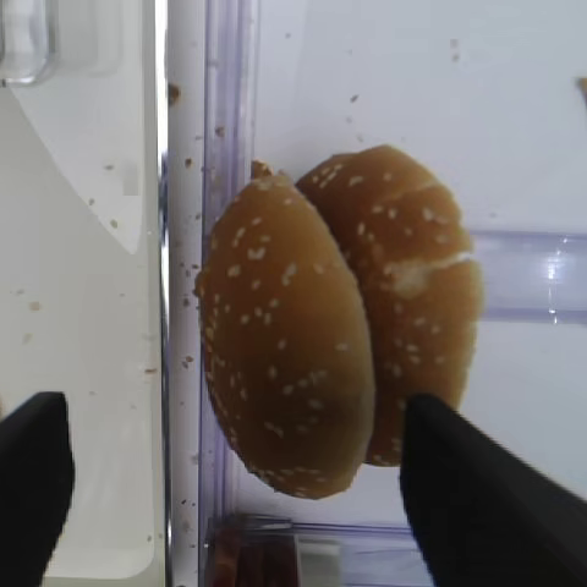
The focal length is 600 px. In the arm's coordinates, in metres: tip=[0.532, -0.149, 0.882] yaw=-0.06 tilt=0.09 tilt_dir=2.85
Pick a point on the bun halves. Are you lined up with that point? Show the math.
Bun halves: at (344, 318)
Spot straight below the gripper: (244, 382)
Offset right in the image ≈ 0.022 m
Offset up in the image ≈ 0.018 m
Image right, in the arm's axes = (cos(yaw), sin(yaw)) = (cos(-0.06), sin(-0.06)) = (0.998, -0.060)
Image up, in the arm's axes = (-sin(yaw), cos(yaw)) = (0.060, 0.998)
Move = offset right · image right + offset up · image up = 0.022 · (0.998, -0.060) + 0.018 · (0.060, 0.998) = (0.023, 0.017) m
New position = tip + move = (0.532, -0.149) + (0.023, 0.017) = (0.555, -0.132) m
Distance to move = √(0.023² + 0.017²) = 0.029 m
Lined up (within 0.02 m)? 0.029 ≥ 0.02, so no
